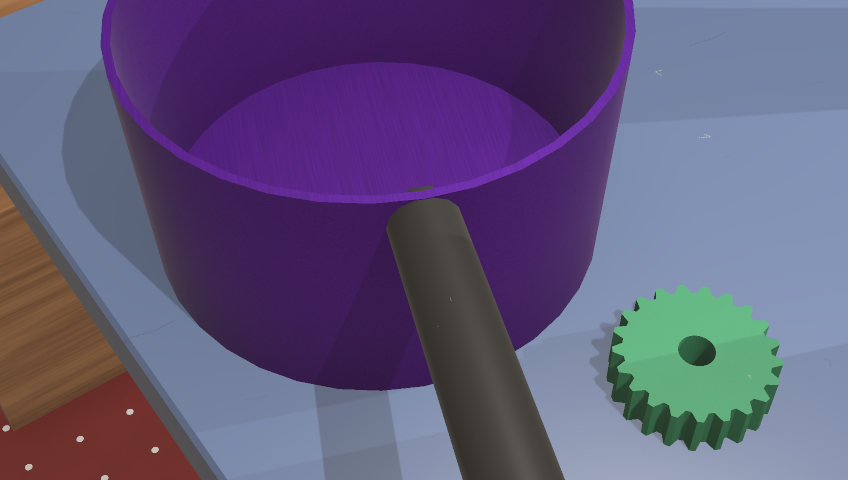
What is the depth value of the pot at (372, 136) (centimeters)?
49.2 cm.
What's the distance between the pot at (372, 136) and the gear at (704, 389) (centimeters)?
16.9 cm.
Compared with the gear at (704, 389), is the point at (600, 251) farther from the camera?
Yes.
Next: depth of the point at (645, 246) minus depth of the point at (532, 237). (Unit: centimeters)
7.6 cm.
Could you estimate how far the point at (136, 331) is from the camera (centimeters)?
43.4 cm.
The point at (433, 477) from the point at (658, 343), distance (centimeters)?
8.6 cm.
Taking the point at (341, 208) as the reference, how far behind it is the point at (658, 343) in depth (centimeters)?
6.3 cm.
